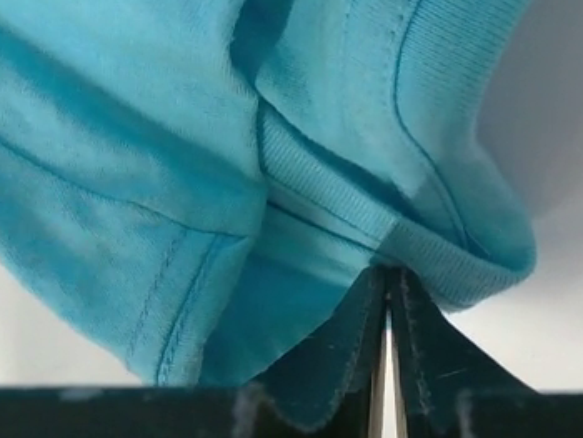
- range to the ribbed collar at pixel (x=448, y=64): 11 centimeters
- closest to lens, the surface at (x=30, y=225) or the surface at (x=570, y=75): The surface at (x=570, y=75)
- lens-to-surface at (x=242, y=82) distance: 14 centimeters
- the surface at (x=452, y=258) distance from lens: 14 centimeters
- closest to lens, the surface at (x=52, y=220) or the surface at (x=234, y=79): The surface at (x=234, y=79)
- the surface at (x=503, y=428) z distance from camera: 3 centimeters
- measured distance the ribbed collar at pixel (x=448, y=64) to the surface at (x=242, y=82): 4 centimeters
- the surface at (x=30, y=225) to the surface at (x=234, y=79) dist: 6 centimeters
